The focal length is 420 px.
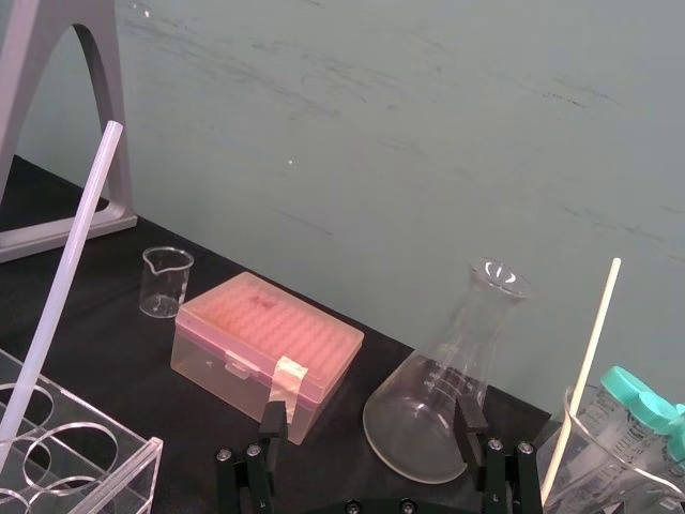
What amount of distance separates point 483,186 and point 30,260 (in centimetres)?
54.2

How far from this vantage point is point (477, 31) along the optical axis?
55.0 cm

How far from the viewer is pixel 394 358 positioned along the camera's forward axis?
41.0 centimetres

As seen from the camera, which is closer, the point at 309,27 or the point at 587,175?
the point at 587,175

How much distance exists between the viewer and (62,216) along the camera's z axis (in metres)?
0.443

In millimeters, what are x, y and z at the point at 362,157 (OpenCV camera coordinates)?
(24, -164, 654)

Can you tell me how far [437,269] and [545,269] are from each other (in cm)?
15.7

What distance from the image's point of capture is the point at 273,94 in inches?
26.24

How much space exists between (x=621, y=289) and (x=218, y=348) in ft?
1.852

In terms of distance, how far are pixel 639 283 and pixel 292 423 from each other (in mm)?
539

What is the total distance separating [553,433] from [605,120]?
43.0cm

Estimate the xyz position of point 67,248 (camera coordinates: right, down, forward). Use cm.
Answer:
(-12.7, -0.7, 19.0)

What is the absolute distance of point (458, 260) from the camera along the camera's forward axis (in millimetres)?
654

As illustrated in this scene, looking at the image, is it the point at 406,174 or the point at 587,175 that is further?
the point at 406,174

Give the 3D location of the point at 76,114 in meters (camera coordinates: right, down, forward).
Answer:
(-0.512, -0.284, 0.790)

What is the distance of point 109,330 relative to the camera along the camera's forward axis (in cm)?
32.3

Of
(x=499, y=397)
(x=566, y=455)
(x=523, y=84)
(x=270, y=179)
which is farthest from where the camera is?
(x=270, y=179)

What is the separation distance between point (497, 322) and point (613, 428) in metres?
0.097

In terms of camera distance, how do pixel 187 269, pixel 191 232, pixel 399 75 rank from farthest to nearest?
pixel 191 232 > pixel 399 75 > pixel 187 269

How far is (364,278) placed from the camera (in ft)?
2.356

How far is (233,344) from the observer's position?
0.273m

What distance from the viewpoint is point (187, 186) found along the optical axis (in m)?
0.776

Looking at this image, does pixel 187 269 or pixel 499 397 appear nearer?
pixel 187 269
